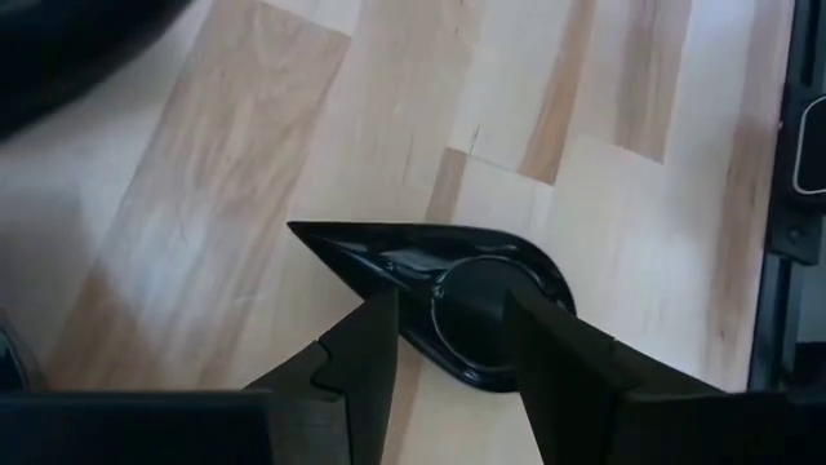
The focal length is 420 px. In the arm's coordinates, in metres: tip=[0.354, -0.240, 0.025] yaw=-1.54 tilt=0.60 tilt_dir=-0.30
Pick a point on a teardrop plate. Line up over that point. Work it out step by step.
Teardrop plate: at (386, 252)
Going straight down, the gripper lands at: (435, 312)
Error right in the picture: about -0.015 m
Error up in the picture: about 0.017 m
Picture right, in the arm's axes = (cos(yaw), sin(yaw)) = (cos(-1.54), sin(-1.54)) = (0.031, -1.000)
Picture up, in the arm's axes = (-sin(yaw), cos(yaw)) = (1.000, 0.031)
Move = error right * picture right + error up * picture up = -0.015 * (0.031, -1.000) + 0.017 * (1.000, 0.031) = (0.017, 0.016) m
Goal = tip + move = (0.354, -0.240) + (0.017, 0.016) = (0.371, -0.224) m
Distance to move = sqrt(0.017^2 + 0.016^2) = 0.023 m
Lined up to begin with (within 0.02 m)? 0.023 >= 0.02, so no
